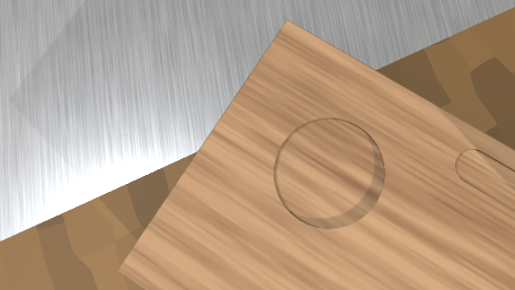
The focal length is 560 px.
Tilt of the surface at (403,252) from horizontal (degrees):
0
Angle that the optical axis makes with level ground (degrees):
77
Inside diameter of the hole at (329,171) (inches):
2
